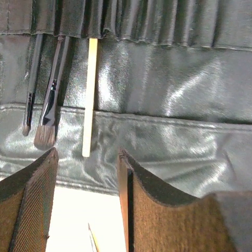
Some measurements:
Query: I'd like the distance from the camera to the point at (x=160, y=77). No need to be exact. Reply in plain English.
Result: It's roughly 19 cm from the lens.
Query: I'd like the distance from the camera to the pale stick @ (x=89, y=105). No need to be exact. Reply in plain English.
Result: It's roughly 19 cm from the lens.
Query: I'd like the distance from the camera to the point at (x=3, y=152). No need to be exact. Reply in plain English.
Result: It's roughly 21 cm from the lens.
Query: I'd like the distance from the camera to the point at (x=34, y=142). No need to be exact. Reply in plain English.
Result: It's roughly 20 cm from the lens.
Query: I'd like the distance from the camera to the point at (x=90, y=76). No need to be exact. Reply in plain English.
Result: It's roughly 19 cm from the lens.
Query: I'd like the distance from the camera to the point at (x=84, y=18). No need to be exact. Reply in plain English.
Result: It's roughly 18 cm from the lens.
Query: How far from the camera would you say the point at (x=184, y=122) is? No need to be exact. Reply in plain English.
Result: Around 20 cm.
